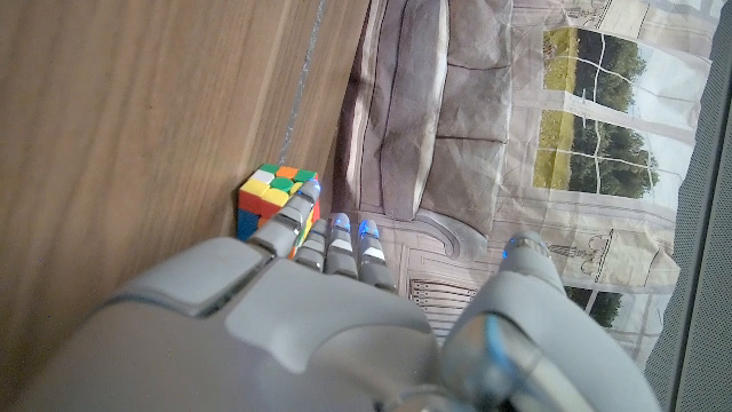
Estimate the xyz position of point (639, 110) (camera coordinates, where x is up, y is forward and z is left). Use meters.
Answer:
(0.221, 0.582, -0.617)

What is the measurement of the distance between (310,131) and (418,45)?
39.0 cm

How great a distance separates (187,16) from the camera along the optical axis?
0.12 meters

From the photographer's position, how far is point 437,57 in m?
0.59

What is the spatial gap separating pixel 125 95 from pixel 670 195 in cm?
86.8

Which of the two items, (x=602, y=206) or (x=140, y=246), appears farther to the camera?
(x=602, y=206)

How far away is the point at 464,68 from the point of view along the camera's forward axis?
612 mm

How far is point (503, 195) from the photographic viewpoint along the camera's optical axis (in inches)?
21.78

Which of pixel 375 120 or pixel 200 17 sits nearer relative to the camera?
pixel 200 17

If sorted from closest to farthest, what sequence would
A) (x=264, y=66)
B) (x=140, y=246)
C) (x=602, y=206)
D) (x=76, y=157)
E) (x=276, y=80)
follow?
(x=76, y=157), (x=140, y=246), (x=264, y=66), (x=276, y=80), (x=602, y=206)

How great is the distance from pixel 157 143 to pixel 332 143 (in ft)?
1.42

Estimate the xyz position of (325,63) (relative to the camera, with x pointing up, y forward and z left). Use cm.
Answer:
(20.3, 36.9, 6.6)

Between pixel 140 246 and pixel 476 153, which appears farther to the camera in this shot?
pixel 476 153

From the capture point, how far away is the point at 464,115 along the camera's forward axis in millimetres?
568

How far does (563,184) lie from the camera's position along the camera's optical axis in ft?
1.73

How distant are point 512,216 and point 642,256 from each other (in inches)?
10.58

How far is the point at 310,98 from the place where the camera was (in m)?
0.34

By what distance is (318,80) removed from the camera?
355 mm

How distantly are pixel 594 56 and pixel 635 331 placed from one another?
0.56 metres

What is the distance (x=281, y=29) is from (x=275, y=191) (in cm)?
12.9

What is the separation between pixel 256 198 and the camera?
206 millimetres

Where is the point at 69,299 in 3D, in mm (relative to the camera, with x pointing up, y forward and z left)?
(-32, 104, 123)

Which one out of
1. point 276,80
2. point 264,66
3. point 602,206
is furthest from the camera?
point 602,206
